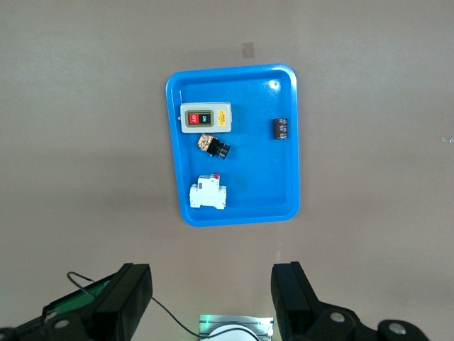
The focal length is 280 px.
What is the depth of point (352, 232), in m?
0.655
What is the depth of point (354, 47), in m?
0.555
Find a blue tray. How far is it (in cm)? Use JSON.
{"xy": [259, 170], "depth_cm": 61.9}
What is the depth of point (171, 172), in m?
0.620
